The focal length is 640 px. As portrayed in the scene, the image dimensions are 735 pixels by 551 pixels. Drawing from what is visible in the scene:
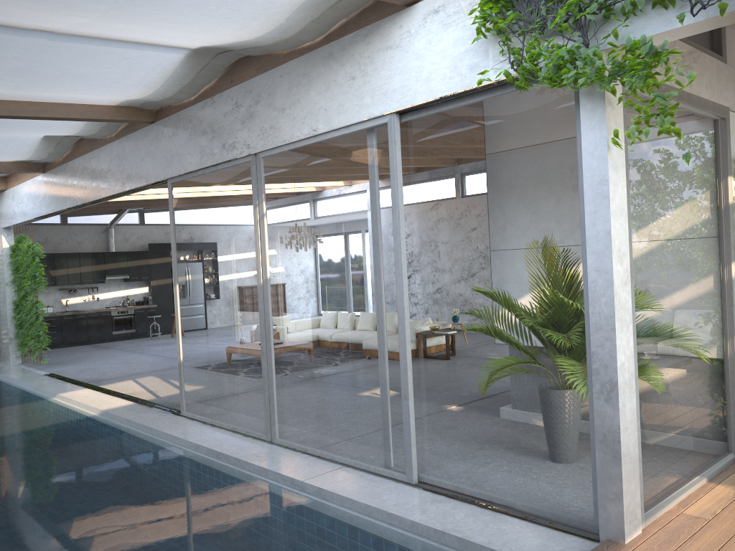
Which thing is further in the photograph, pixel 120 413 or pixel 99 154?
pixel 99 154

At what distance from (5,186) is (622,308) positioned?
12.3 m

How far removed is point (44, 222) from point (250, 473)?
12.8 metres

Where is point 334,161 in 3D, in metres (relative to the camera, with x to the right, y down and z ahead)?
(-0.26, -0.93, 5.15)

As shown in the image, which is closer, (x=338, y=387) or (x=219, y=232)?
(x=338, y=387)

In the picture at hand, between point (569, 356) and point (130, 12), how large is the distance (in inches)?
141

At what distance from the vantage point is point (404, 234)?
4.67 meters

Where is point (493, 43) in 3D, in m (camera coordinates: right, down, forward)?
(0.78, -1.44, 3.96)

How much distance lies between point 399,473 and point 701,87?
11.5 feet

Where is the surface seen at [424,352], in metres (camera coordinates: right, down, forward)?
(0.42, 0.56, 4.65)

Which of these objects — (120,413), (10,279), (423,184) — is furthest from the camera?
(10,279)

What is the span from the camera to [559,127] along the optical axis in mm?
3767

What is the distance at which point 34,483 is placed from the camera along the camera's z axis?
5.36 metres

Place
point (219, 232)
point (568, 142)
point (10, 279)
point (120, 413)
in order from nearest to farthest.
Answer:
point (568, 142) → point (219, 232) → point (120, 413) → point (10, 279)

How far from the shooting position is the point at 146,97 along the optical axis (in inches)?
264

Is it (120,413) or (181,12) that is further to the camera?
(120,413)

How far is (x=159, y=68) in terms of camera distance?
5.97 m

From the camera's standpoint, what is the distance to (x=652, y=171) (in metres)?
3.97

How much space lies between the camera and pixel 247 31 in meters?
4.93

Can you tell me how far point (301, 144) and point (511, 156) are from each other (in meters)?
2.08

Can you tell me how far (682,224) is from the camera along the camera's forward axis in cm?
428

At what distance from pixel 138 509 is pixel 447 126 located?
11.6 ft

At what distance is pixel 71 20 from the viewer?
4390mm
